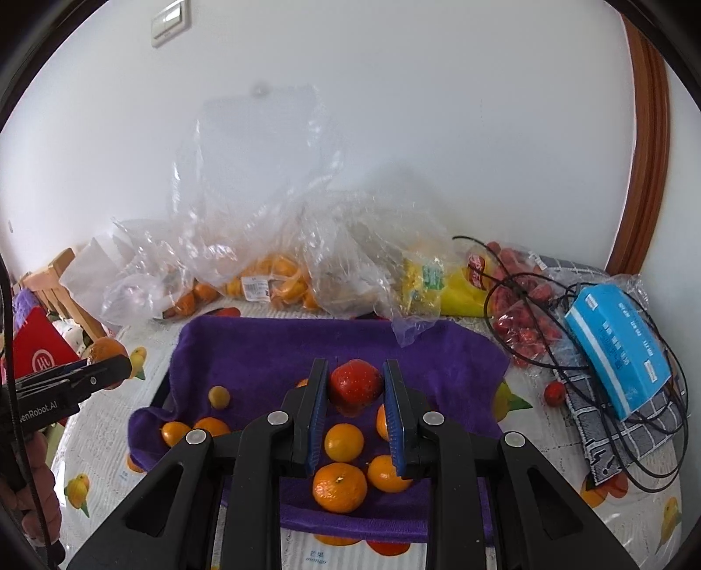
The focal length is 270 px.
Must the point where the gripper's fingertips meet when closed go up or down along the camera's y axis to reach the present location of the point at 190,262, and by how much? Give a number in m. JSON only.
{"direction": "up", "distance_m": 0.066}

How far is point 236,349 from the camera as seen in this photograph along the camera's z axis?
313 mm

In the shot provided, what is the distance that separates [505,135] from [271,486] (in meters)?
0.432

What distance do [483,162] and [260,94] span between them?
1.000 feet

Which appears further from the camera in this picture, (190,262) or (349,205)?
(349,205)

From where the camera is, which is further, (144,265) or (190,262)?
(144,265)

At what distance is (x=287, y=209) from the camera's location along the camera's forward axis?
21.1 centimetres

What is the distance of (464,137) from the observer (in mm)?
305

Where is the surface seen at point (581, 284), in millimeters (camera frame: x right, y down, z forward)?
(345, -21, 306)

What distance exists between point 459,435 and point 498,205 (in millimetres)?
394

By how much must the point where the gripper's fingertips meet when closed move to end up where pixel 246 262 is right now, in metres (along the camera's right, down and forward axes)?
(-0.082, -0.063, 0.059)

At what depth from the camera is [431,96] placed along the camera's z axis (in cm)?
27.5

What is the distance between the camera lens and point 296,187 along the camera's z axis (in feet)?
0.734

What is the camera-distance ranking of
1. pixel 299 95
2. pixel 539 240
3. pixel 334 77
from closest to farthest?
pixel 299 95, pixel 334 77, pixel 539 240

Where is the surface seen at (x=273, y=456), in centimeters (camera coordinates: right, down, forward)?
(-2.3, 4.4, 6.3)

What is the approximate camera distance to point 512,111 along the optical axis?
262mm

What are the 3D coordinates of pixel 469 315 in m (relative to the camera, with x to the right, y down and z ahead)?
(0.142, 0.021, 0.314)

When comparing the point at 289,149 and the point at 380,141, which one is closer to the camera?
the point at 289,149

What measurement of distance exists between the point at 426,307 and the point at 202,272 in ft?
0.758

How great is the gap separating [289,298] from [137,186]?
43.7 centimetres

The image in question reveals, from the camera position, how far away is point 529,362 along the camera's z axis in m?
0.247

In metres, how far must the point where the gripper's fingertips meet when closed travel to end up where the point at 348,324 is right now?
0.167

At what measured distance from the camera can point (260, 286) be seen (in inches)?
14.35

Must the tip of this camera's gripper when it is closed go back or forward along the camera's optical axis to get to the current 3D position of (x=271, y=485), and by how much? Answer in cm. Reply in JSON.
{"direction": "back", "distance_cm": 7.7}

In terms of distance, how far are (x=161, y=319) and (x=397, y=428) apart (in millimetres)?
463

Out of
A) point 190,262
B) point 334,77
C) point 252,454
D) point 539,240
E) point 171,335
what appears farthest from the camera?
point 539,240

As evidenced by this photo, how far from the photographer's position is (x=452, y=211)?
1.248ft
